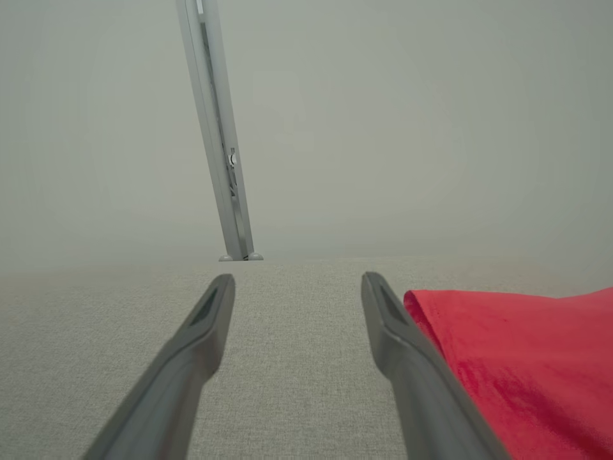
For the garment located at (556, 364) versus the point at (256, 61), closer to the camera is the garment located at (556, 364).
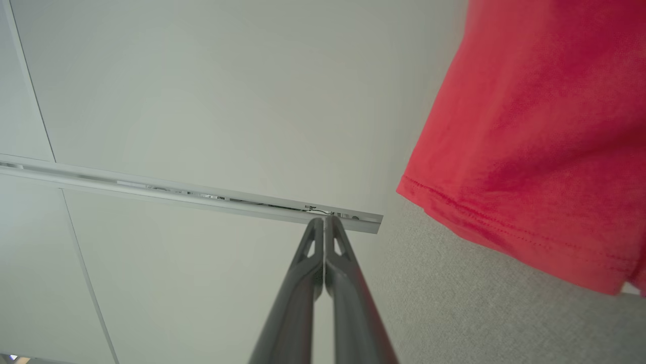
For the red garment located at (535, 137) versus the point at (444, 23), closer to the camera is the red garment located at (535, 137).
